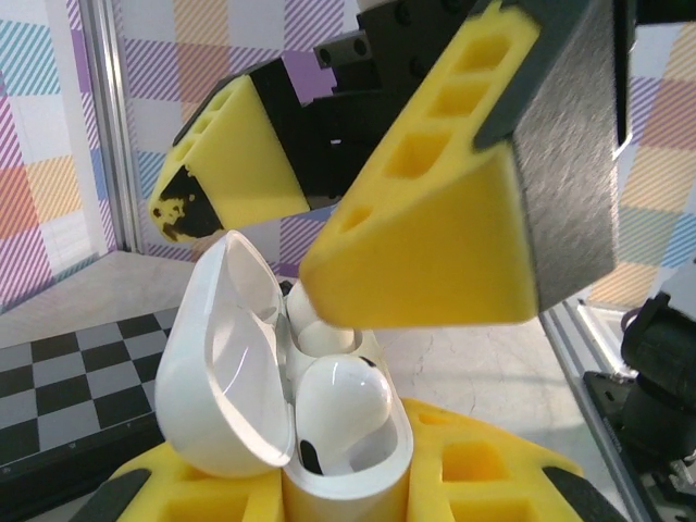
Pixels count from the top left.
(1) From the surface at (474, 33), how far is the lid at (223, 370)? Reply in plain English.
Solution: I get 7.2 cm.
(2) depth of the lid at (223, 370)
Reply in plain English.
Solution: About 5.9 cm.
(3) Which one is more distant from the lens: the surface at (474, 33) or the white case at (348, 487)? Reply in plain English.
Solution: The surface at (474, 33), it's more distant.
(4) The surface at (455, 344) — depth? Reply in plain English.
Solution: Roughly 55.6 cm from the viewpoint.
